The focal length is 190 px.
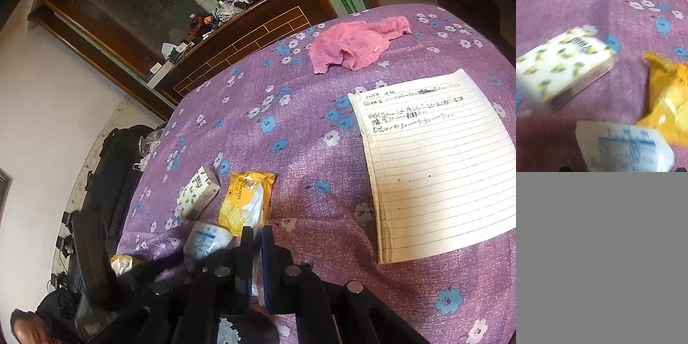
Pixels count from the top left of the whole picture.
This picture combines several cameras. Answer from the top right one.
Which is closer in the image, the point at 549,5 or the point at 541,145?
the point at 541,145

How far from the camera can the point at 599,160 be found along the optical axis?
106 mm

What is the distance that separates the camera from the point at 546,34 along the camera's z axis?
19.9cm

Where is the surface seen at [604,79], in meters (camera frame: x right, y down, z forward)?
(0.002, -0.006, 0.164)

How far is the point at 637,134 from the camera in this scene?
10.8 centimetres

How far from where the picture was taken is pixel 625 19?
0.227 metres

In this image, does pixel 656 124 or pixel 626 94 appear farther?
pixel 626 94

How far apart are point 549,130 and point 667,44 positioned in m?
0.163

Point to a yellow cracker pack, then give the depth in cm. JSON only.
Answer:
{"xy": [674, 104], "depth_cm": 13.0}

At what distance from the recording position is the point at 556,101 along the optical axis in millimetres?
135

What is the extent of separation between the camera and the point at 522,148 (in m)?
0.122

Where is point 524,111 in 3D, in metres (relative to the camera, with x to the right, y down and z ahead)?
(-0.062, 0.018, 0.142)

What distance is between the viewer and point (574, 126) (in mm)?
135

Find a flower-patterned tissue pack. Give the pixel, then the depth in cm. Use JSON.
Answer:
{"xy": [561, 64], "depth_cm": 14.2}

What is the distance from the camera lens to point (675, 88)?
13.5cm

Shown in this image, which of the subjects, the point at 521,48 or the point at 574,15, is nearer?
the point at 521,48

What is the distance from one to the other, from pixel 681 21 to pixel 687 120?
0.180m

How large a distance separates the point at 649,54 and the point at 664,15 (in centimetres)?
12.0
